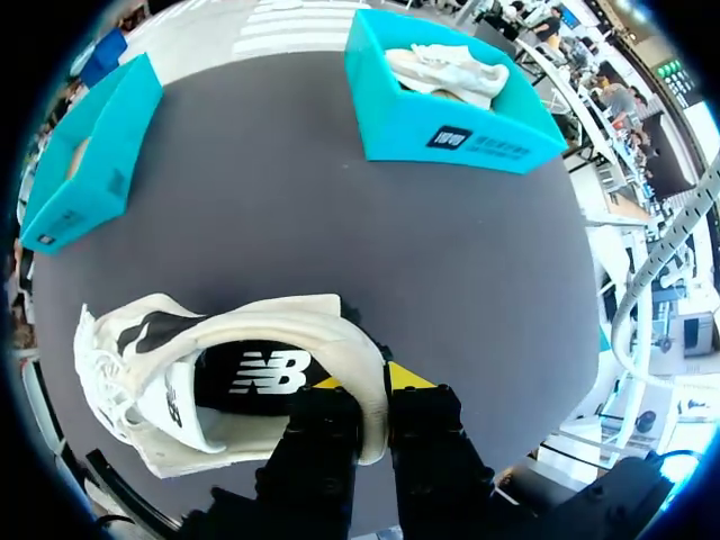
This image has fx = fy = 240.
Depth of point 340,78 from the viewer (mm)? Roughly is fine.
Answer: Maybe 327 mm.
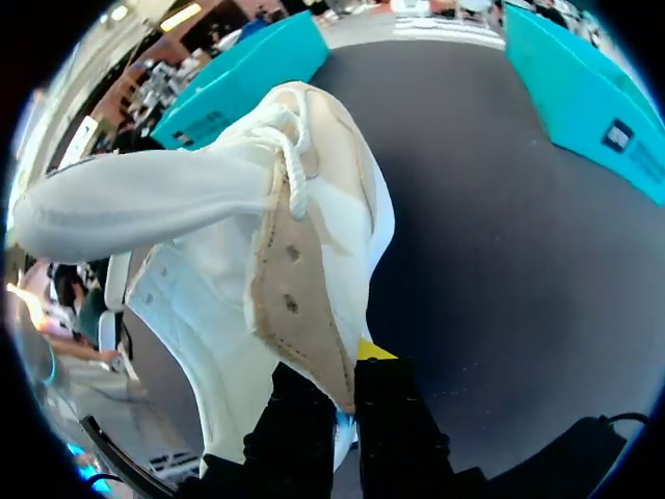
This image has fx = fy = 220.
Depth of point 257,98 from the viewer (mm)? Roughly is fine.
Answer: Maybe 244 mm.
